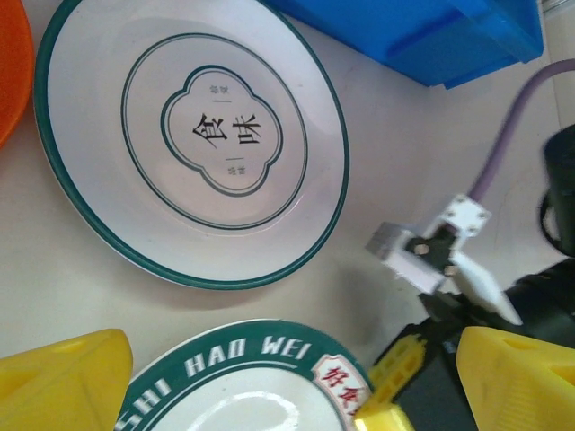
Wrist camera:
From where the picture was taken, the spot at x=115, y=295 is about 16.4 centimeters away.
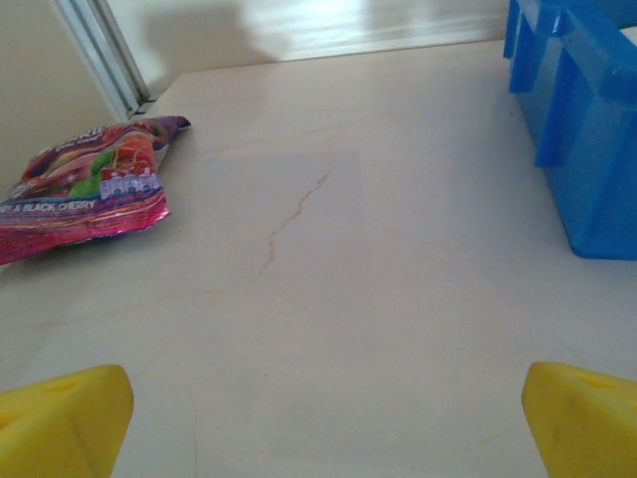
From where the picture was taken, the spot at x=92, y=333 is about 20.6 centimeters away.
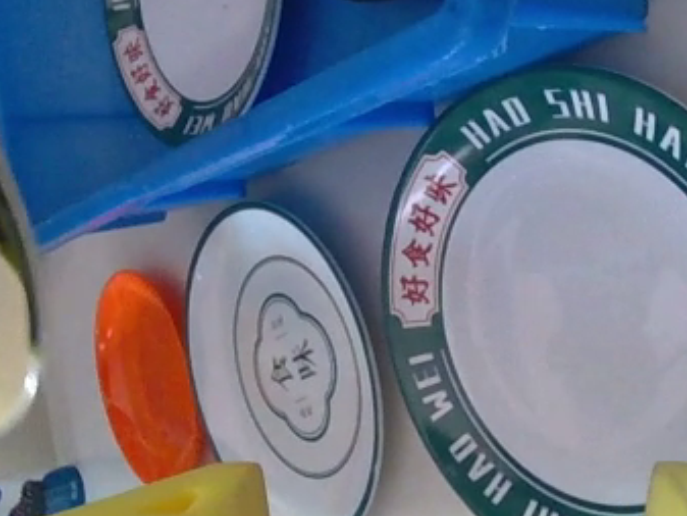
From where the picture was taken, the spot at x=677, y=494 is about 7.9 centimeters away.
